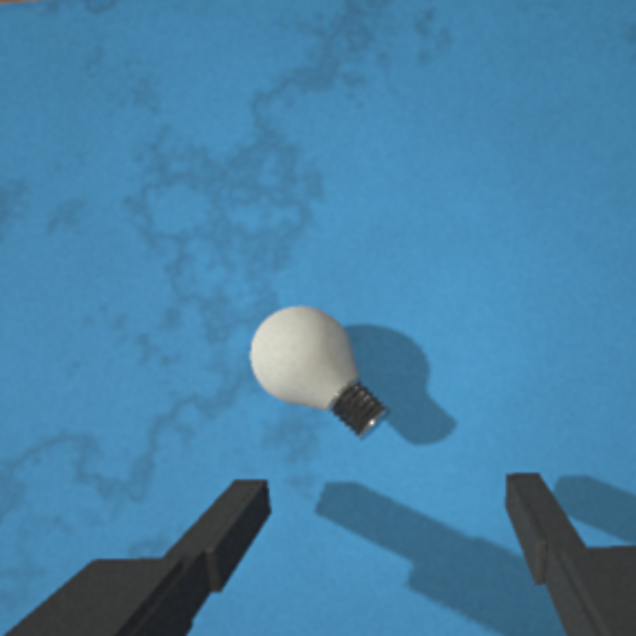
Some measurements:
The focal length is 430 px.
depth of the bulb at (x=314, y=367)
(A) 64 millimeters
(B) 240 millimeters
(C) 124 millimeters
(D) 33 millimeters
(C)
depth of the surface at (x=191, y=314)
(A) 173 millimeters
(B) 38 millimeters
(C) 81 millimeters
(A)
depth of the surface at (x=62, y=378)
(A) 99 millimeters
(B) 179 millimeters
(B)
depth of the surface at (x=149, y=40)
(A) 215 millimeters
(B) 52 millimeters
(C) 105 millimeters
(A)
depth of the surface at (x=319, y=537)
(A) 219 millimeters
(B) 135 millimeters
(B)
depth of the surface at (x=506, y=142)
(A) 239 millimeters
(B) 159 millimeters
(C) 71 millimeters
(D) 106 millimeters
(B)
